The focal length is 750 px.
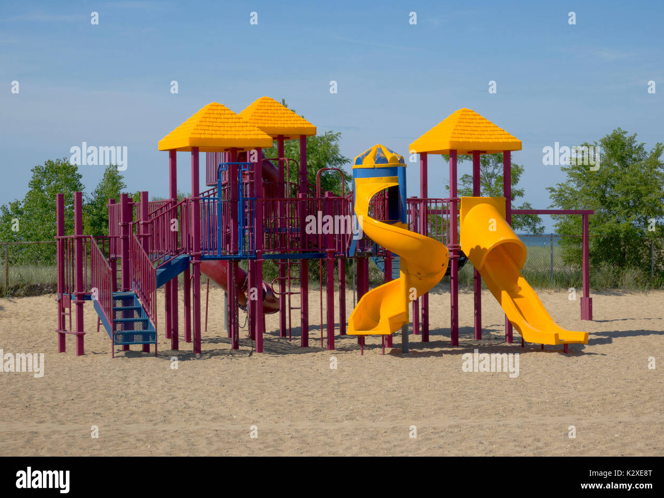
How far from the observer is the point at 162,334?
1752 cm

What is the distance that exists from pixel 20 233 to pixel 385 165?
24.2 meters

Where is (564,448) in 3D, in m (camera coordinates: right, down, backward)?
(2.47, 2.12, -7.96)

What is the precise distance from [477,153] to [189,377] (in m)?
7.86

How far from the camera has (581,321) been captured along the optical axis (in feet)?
64.5

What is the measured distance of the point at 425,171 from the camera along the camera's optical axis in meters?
16.4

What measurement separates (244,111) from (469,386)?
8.64 metres

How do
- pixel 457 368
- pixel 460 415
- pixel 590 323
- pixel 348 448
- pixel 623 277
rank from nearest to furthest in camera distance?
1. pixel 348 448
2. pixel 460 415
3. pixel 457 368
4. pixel 590 323
5. pixel 623 277

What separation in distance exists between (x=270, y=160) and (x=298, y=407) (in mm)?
8006

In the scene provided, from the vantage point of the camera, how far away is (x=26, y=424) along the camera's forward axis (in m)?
9.13

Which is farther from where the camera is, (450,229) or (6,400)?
(450,229)

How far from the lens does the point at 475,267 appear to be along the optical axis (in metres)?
14.8

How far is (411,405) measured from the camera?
1007 centimetres

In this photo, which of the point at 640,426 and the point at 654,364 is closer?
the point at 640,426

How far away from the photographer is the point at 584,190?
1140 inches

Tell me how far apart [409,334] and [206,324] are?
4977 millimetres

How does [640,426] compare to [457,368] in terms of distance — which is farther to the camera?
[457,368]

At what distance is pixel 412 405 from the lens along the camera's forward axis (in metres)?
10.0

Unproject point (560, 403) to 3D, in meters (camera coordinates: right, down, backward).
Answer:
(3.08, 2.08, -10.09)

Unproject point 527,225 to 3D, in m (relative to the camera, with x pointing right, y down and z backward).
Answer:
(9.52, -1.16, -36.48)

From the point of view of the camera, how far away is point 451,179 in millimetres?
15441

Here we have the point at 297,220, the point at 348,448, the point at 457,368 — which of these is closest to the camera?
the point at 348,448

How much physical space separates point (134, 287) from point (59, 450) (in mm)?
6401
